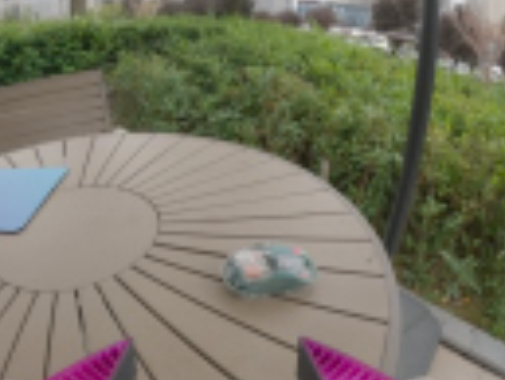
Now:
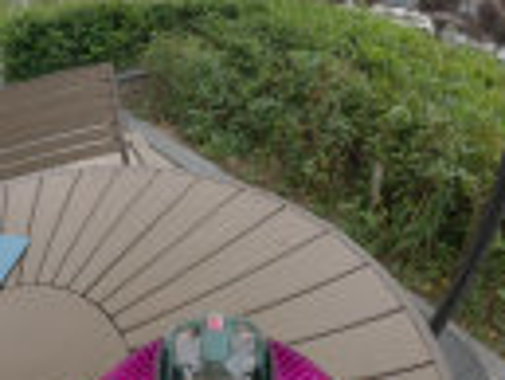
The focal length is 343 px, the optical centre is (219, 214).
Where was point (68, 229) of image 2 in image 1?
[97, 161]
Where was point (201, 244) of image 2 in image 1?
[194, 164]
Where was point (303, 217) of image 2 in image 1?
[259, 153]
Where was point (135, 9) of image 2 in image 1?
[103, 31]
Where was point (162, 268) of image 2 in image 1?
[170, 174]
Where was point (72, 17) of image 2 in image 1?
[45, 37]
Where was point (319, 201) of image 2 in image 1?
hidden
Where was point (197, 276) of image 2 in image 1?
[194, 176]
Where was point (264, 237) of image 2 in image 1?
[234, 161]
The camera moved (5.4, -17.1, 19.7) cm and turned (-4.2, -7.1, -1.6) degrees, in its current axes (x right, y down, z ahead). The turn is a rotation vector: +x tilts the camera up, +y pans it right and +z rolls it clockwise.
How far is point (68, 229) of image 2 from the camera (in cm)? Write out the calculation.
Same point in image 1: (97, 161)
Lens distortion: too large to triangulate
Depth by eye: about 43.4 cm
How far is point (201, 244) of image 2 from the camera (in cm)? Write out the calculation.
Same point in image 1: (194, 164)
Lens distortion: small
Without the rotation = (194, 164) rotated by (4.2, 7.1, 1.6) degrees = (238, 138)
Shift in y = 138 - 244 = -106 px
Pixels from centre = 138 - 214 = -76 px
Depth = (focal length * move down - pixels from centre * move ahead) / shift = (343 * (-17.1) - (-76) * 19.7) / (-106) = (-5865.3 - (-1497.2)) / (-106) = -4368.1 / (-106) = 41.2 cm
